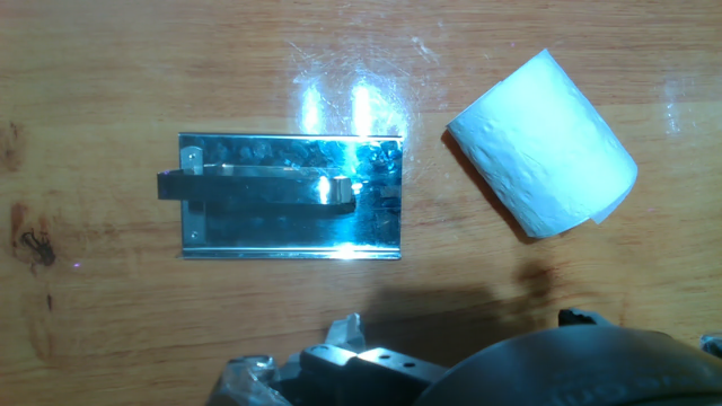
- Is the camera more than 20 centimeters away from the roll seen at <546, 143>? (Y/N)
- Y
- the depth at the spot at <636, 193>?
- 42.4 centimeters
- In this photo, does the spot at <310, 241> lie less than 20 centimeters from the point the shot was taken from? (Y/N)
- N
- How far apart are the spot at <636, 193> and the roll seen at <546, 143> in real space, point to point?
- 13.8 centimeters
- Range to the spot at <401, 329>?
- 42.9 centimeters
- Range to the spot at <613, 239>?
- 42.6 centimeters
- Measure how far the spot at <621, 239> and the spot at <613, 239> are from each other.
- 0.7 centimeters
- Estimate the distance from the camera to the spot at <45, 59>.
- 42.3 centimeters
